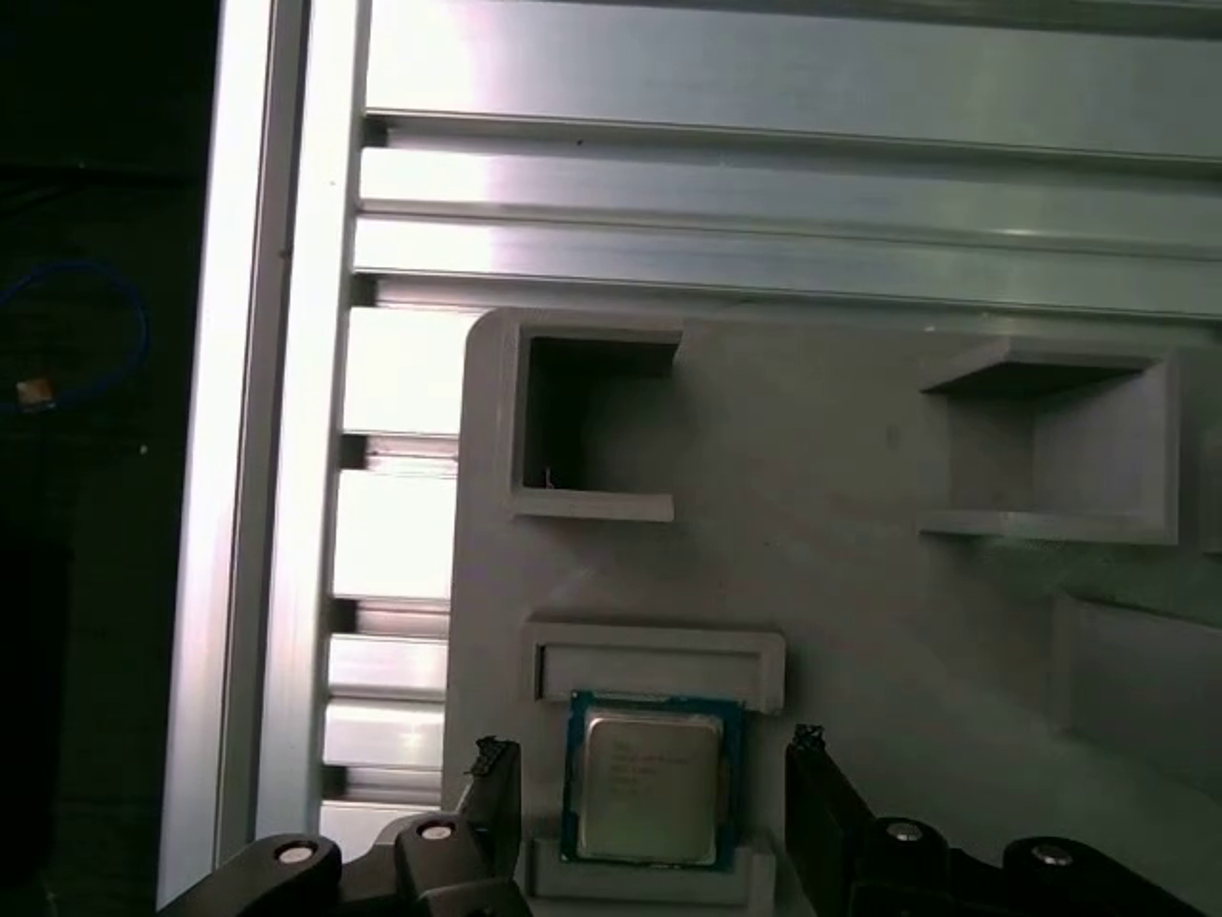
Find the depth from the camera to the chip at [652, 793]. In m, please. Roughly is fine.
0.16 meters.
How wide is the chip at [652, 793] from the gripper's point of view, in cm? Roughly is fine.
4 centimeters.
